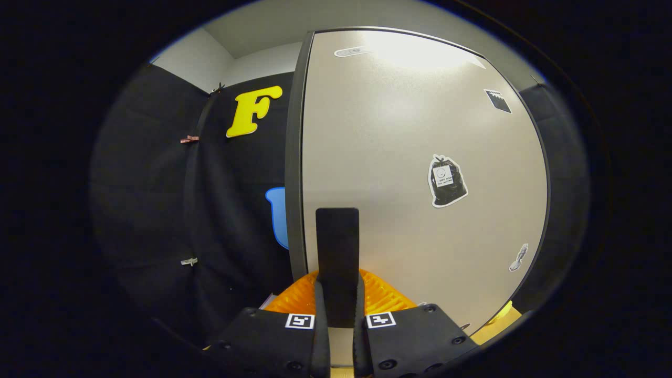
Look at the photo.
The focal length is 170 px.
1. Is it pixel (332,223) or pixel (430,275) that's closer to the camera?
I'd say pixel (332,223).
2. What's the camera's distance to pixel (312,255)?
5.5 inches.
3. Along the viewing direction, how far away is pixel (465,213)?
Pixel (465,213) sits about 5.5 inches away.
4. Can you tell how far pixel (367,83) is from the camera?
Somewhere near 5.8 inches.
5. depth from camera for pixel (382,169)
The camera is 5.6 inches from pixel (382,169).
